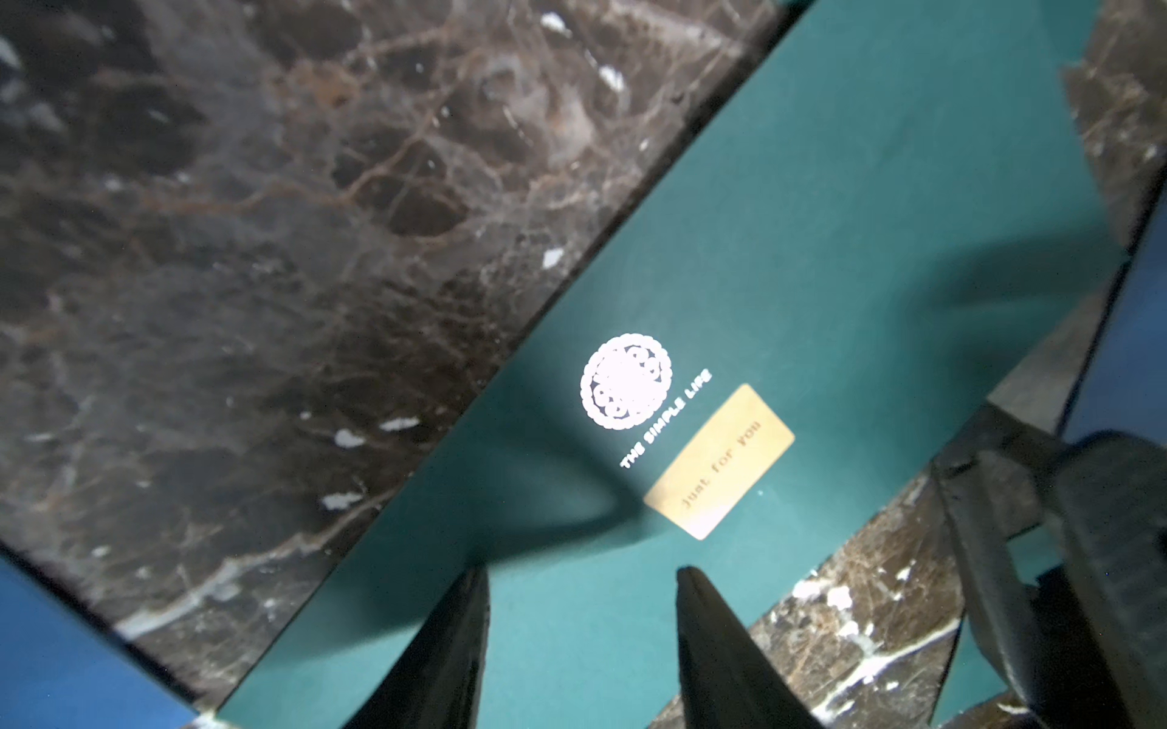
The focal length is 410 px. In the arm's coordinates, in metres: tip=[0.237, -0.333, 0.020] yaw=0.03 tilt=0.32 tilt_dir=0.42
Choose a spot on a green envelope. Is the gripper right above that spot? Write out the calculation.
Green envelope: at (869, 236)
Spot straight below the gripper: (567, 568)
Offset right in the image ≈ 0.071 m
Offset up in the image ≈ 0.071 m
Image right, in the arm's axes = (cos(yaw), sin(yaw)) = (cos(0.03), sin(0.03)) = (1.000, 0.030)
Image up, in the arm's axes = (-sin(yaw), cos(yaw)) = (-0.030, 1.000)
Move = offset right · image right + offset up · image up = 0.071 · (1.000, 0.030) + 0.071 · (-0.030, 1.000) = (0.069, 0.073) m
New position = tip + move = (0.237, -0.333) + (0.069, 0.073) = (0.306, -0.260) m
Length of the move = √(0.069² + 0.073²) = 0.100 m
Lined up (within 0.02 m)? 0.100 ≥ 0.02, so no
